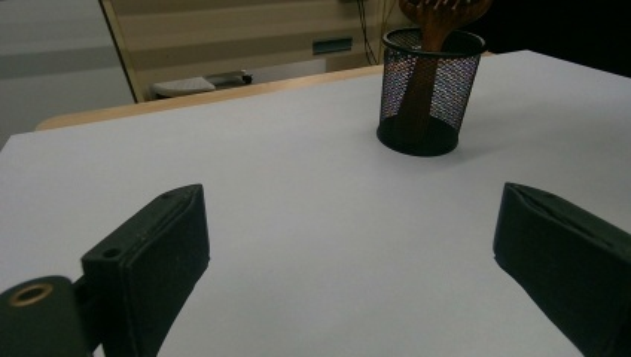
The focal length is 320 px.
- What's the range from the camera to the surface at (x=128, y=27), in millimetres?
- Looking through the camera, the surface at (x=128, y=27) is about 1161 mm away.
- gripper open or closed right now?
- It's open.
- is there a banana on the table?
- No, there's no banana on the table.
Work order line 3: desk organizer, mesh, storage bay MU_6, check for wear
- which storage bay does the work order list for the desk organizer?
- The work order lists storage bay MU_6.
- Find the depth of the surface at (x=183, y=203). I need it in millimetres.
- From the viewpoint of this photo, the surface at (x=183, y=203) is 79 mm away.
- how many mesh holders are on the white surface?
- There is one mesh holder.
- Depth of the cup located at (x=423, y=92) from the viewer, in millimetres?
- The camera depth at the cup located at (x=423, y=92) is 276 mm.
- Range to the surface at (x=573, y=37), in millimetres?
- In this image, the depth of the surface at (x=573, y=37) is roughly 931 mm.
